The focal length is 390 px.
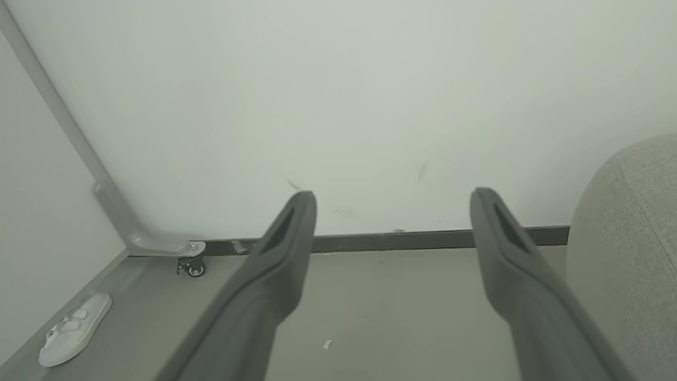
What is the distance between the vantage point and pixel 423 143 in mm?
673

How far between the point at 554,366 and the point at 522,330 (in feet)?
0.038

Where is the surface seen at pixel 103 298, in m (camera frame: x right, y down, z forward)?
(-0.523, 0.241, 0.911)

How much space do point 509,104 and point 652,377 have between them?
0.441m

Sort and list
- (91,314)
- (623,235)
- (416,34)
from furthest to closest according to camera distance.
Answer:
1. (91,314)
2. (416,34)
3. (623,235)

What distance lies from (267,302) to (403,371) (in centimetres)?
59.7

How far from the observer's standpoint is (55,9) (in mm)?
712

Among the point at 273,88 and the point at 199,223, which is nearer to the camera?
the point at 273,88

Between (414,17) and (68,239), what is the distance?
2.631 feet

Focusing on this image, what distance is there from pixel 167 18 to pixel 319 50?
0.263 metres

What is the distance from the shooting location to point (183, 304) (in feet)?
2.860

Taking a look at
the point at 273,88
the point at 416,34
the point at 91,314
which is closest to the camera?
the point at 416,34

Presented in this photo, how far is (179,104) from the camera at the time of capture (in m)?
0.758

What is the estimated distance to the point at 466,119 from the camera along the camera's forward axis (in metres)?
0.627

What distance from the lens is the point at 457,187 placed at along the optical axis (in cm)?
70.9

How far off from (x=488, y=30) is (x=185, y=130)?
583 mm

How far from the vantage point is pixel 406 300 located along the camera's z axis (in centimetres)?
71.9

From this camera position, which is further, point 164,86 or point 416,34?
point 164,86

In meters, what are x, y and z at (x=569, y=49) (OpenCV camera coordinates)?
(0.327, -0.200, 0.523)

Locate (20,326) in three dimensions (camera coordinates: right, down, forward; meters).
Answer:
(-0.582, 0.249, 0.747)

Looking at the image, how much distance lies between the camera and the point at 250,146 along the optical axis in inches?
30.50

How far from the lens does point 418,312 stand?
2.265 ft

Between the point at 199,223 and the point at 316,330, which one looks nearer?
the point at 316,330
